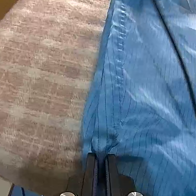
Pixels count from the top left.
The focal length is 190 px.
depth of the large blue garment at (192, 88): 18.8cm
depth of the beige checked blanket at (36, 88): 15.8cm
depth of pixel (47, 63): 17.2cm
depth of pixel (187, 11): 26.7cm
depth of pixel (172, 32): 22.6cm
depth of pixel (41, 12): 20.5cm
